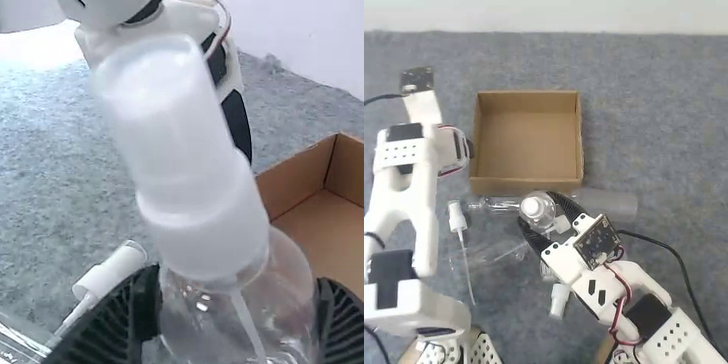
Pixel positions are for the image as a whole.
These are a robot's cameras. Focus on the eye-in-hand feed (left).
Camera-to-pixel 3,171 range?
37.0 cm
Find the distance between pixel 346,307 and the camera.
10.6 cm
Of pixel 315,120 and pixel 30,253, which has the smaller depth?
pixel 30,253
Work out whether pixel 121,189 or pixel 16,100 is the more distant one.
pixel 16,100
